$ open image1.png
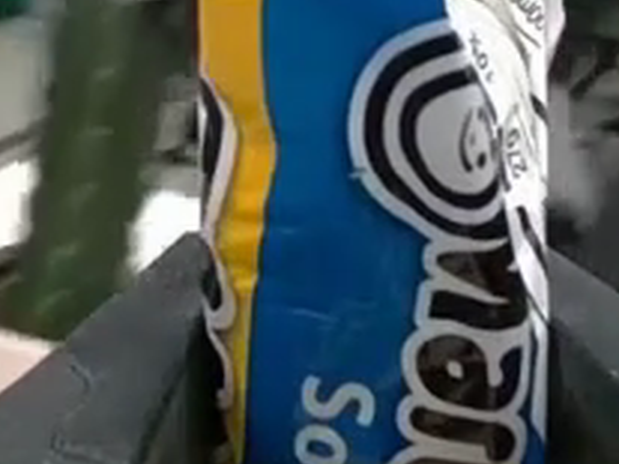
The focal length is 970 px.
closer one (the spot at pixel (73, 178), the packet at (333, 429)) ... the packet at (333, 429)
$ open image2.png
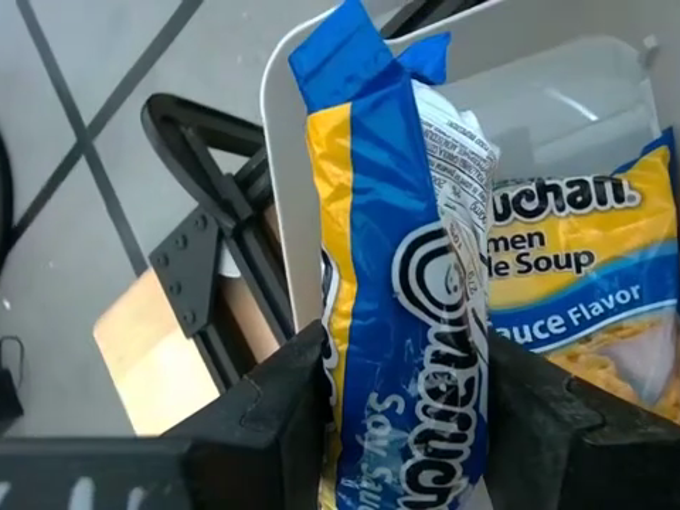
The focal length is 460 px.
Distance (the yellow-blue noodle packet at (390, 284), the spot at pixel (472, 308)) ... 15 mm
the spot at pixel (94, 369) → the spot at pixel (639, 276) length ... 1915 mm
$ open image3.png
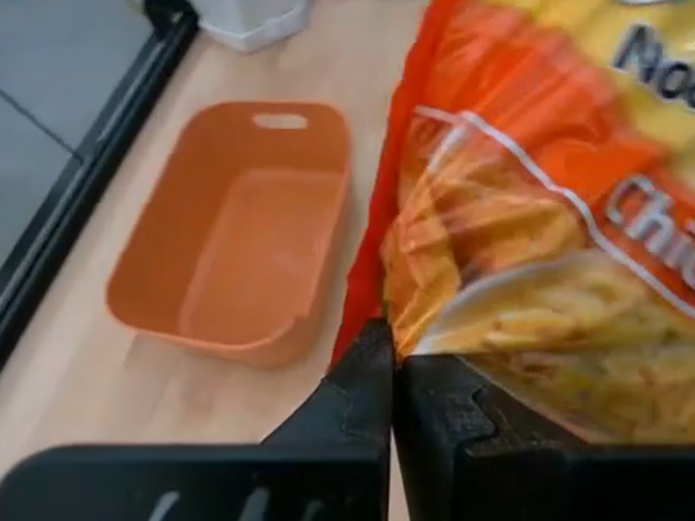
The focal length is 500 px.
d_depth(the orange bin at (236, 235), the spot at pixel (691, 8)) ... 333 mm
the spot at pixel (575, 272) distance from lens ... 99 mm
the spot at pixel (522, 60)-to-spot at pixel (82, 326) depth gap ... 315 mm
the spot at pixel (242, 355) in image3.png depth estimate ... 328 mm
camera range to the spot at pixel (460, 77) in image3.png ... 120 mm
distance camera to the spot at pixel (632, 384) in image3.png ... 101 mm
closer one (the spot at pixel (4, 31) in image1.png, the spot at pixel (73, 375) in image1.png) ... the spot at pixel (73, 375) in image1.png
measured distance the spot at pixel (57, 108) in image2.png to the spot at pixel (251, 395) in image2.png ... 2131 mm
